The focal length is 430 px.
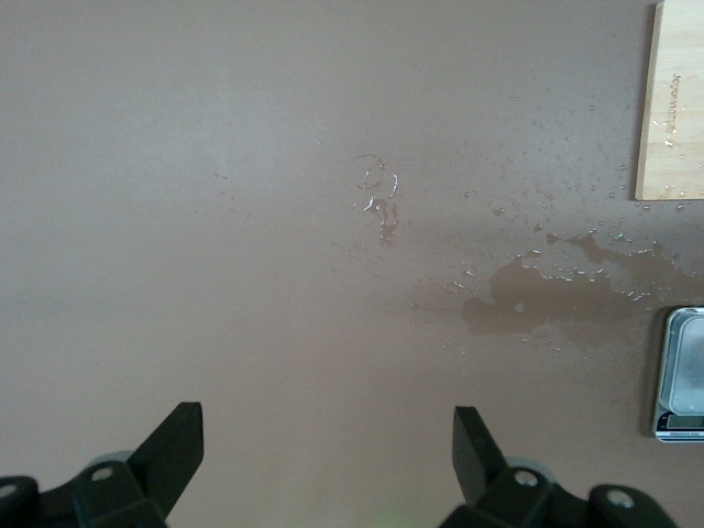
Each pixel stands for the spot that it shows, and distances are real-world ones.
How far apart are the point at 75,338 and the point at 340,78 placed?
1.712 ft

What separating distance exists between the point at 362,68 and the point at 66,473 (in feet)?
2.428

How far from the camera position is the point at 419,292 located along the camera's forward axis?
1.952 ft

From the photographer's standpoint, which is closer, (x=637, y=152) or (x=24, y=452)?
(x=637, y=152)

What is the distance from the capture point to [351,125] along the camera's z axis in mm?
553

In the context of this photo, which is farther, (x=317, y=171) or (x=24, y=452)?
(x=24, y=452)

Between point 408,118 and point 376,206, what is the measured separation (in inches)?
4.73

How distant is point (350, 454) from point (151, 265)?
0.402 meters

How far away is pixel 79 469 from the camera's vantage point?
653 mm

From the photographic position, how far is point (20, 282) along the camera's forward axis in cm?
59.6

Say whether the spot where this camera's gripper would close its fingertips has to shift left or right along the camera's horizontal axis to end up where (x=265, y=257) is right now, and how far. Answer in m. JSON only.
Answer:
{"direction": "left", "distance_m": 0.113}

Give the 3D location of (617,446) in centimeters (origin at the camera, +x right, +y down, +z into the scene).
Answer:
(39.6, 26.8, 63.8)

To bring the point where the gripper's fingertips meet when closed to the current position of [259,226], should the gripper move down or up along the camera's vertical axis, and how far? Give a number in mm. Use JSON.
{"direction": "up", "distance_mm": 120}

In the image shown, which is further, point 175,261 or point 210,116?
point 175,261

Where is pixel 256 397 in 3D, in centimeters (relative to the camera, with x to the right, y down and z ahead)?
(-14.6, 19.0, 62.8)

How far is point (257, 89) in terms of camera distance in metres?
0.545

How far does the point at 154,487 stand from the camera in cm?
12.0

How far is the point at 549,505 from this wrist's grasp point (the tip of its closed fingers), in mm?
85

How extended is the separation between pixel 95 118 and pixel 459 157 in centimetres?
48.0

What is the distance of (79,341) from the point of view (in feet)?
2.013

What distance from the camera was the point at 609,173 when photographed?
0.560m

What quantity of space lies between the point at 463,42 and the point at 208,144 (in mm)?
352

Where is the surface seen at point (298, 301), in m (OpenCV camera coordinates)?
(-0.080, 0.047, 0.600)

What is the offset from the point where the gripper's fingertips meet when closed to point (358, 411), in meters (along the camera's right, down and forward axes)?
(0.014, 0.150, 0.467)

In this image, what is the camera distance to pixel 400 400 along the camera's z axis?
627 mm
